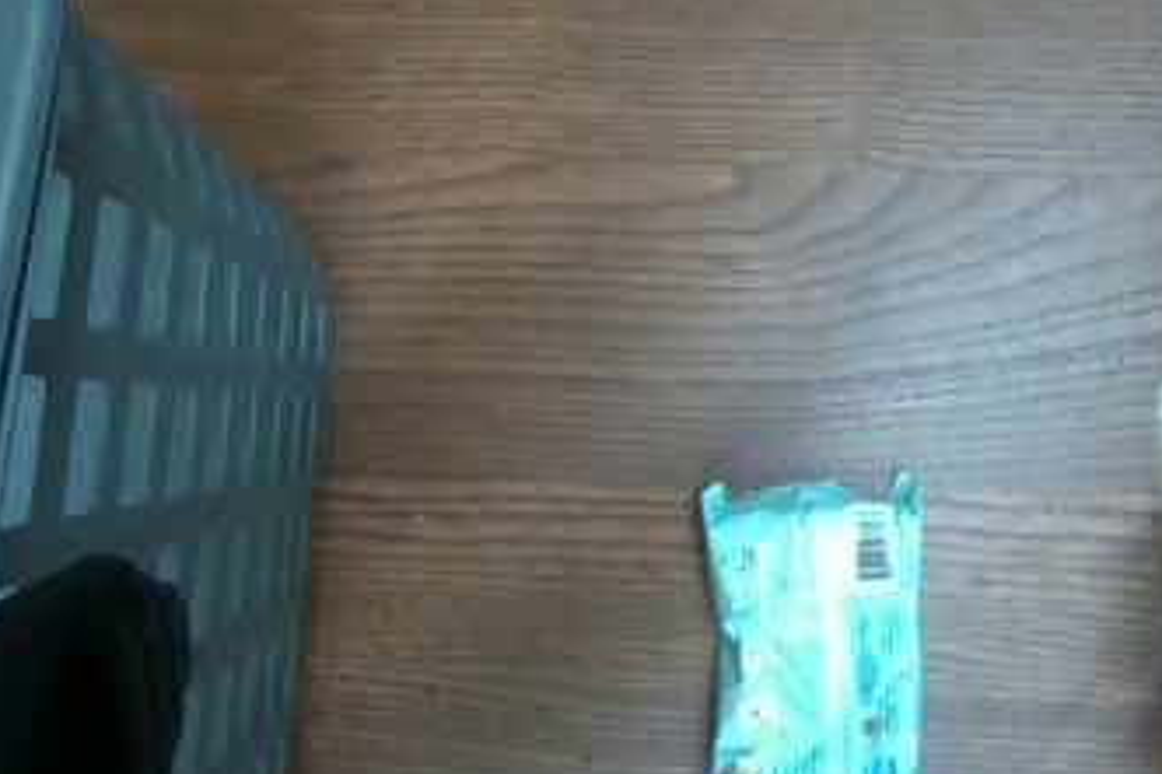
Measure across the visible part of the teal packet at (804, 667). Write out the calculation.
Physical span ≈ 6.8 cm
Edge pixels: (719, 672), (918, 661)
Apparent span = sqrt((918 - 719)^2 + (672 - 661)^2) = 199 px
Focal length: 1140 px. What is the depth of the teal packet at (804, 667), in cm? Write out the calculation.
Distance from the camera = focal length * physical span / apparent span = 1140 * 6.8 / 199 = 39.0 cm
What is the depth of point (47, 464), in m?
0.194
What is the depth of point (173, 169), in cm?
25.3
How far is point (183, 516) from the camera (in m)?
0.266
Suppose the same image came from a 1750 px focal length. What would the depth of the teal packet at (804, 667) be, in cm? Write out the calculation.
Distance from the camera = focal length * physical span / apparent span = 1750 * 6.8 / 199 = 59.8 cm
